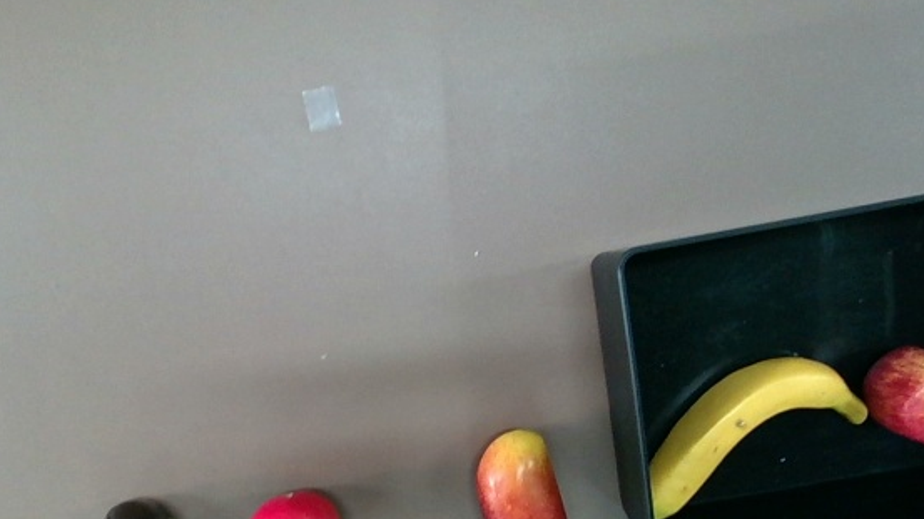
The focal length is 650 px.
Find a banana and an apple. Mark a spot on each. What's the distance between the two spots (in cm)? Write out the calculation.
Banana: pixel (766, 389), depth: about 48.1 cm
Apple: pixel (899, 377), depth: about 47.3 cm
Gap across the image: about 9.5 cm
Depth gap = 48.1 - 47.3 = 0.8 cm
Total distance = sqrt(gap across the image^2 + depth gap^2) = sqrt(9.5^2 + 0.8^2) = 9.5 cm
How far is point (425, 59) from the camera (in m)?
0.479
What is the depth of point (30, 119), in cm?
49.0
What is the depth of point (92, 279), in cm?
51.0
